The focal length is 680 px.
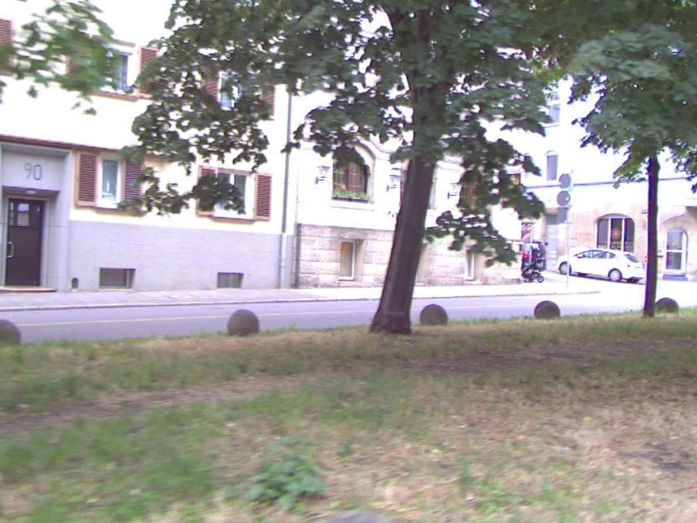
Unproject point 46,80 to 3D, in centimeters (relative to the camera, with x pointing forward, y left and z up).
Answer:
(316, 148, 86)

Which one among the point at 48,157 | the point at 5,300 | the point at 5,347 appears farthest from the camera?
the point at 48,157

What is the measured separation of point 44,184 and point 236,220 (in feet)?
19.1

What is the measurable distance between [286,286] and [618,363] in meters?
13.6

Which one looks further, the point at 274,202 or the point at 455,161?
the point at 274,202

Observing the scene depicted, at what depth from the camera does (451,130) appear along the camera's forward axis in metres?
5.72

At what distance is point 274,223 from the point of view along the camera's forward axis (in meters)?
21.4

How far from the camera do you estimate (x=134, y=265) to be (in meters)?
18.4

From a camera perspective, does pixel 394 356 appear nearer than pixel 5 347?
No

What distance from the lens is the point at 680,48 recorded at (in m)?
4.43

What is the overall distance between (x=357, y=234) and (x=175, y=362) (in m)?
17.6

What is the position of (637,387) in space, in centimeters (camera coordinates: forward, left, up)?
(681, -259, -110)

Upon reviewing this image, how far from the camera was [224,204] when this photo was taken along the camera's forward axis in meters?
8.47

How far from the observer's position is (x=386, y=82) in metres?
5.83

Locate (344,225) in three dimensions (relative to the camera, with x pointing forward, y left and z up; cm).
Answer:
(2312, 19, 116)

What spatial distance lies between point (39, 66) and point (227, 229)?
1738 centimetres

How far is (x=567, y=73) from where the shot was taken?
4.92m

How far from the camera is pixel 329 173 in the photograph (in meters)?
22.8

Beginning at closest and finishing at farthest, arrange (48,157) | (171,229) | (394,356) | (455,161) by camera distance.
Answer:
(455,161), (394,356), (48,157), (171,229)

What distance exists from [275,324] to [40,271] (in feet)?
31.0

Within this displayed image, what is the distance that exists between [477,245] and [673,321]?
7.79m

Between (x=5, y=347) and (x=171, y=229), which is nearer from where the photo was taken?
(x=5, y=347)

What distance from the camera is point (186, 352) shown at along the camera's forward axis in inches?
273
